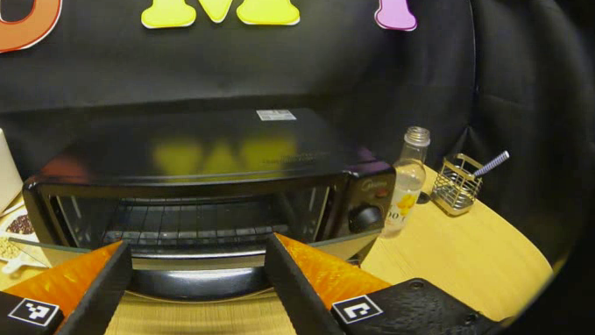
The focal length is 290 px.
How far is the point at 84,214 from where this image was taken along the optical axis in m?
0.23

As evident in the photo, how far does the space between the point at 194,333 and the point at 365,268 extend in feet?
0.76

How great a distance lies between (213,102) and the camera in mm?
528

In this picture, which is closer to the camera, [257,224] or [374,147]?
[257,224]

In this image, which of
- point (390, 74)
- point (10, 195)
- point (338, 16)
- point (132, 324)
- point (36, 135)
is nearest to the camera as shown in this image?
point (132, 324)

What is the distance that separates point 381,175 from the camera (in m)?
0.23

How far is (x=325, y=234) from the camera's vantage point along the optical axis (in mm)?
262

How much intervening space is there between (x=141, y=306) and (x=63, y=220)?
5.85 inches

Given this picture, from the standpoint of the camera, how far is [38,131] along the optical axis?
38.1 centimetres

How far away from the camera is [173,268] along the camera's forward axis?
0.14 metres

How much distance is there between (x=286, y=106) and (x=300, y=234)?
0.37m

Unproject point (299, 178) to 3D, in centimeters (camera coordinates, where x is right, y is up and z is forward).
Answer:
(0.2, -0.9, 20.7)

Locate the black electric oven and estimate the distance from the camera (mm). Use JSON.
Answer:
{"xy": [212, 156], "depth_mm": 221}

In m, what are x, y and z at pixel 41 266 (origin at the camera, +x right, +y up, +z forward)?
(-0.306, -0.169, 0.229)

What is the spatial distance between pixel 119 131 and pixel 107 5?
1.193 ft

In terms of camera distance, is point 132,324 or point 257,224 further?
point 257,224

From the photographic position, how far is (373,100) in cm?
69.1

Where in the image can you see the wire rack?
(186,224)

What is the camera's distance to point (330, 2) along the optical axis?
1.802 ft
